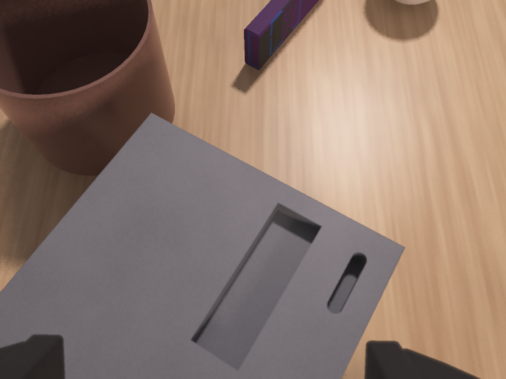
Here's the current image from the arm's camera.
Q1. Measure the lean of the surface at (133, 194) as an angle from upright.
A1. 90 deg

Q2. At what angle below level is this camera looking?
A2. 64 deg

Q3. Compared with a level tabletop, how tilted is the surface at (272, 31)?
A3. 90 deg

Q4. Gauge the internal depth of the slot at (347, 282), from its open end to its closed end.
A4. 0.7 centimeters

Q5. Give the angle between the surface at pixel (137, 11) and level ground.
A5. 89 deg

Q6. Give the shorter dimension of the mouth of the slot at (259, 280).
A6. 1.5 centimeters

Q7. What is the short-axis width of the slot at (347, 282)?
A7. 0.5 centimeters

